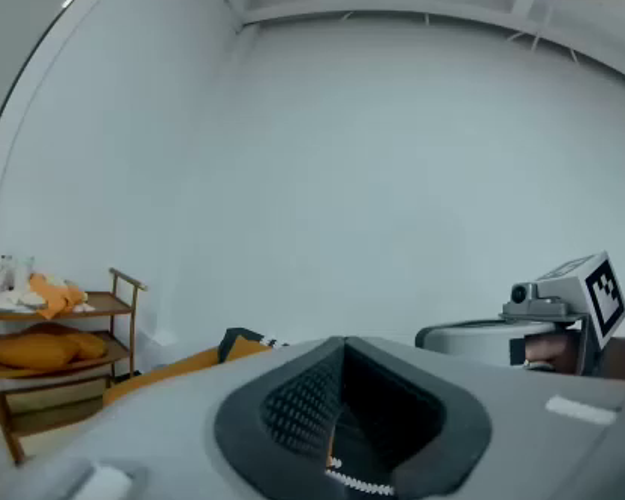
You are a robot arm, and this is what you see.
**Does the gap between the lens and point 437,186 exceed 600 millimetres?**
Yes

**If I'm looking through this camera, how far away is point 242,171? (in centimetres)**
Somewhere near 130.2 centimetres.

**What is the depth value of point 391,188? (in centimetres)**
The depth is 103.4 centimetres.

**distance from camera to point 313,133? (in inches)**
About 47.1 inches from the camera.

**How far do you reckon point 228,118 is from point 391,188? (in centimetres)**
My estimate is 119.6 centimetres.

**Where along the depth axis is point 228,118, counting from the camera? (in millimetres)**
1391 millimetres, roughly.

